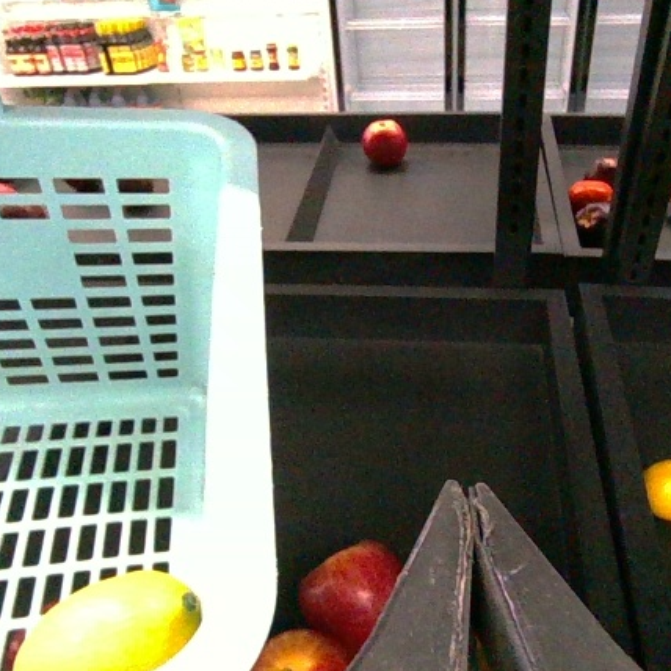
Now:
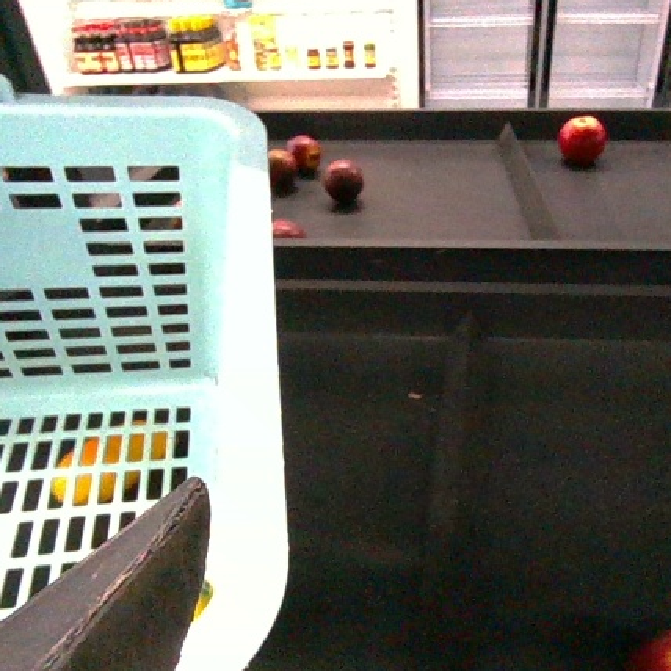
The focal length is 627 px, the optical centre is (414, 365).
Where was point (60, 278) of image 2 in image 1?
[47, 288]
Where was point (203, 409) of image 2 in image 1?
[190, 419]
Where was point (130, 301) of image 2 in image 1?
[118, 312]
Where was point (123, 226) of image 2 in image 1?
[111, 238]
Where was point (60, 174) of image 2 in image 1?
[48, 186]
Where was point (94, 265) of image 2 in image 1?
[82, 276]
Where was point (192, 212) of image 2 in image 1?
[181, 224]
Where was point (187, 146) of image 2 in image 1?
[178, 159]
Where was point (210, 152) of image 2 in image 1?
[201, 166]
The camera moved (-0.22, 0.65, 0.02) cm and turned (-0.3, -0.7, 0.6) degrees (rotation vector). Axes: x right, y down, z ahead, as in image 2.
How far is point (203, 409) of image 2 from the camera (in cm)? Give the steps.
In image 1: (190, 419)
Lens distortion: small
With the camera's turn undone = (190, 419) rotated by (0.3, 0.7, -0.6) degrees = (199, 418)
Parallax in y = 418 − 409 = 9 px, too small to triangulate
Estimated depth ≈ 40.4 cm
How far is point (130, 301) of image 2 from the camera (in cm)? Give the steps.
In image 1: (118, 312)
Lens distortion: small
With the camera's turn undone = (118, 312) rotated by (0.3, 0.7, -0.6) degrees = (127, 312)
Parallax in y = 312 − 301 = 11 px
Pixels from centre = 312 − 365 = -53 px
Depth = (focal length × move down − pixels from centre × move ahead) ÷ parallax = (627 × 0.65 − (-53) × 0.02) ÷ 11 = (407.55 − (-1.06)) ÷ 11 = 408.61 ÷ 11 = 37.1 cm
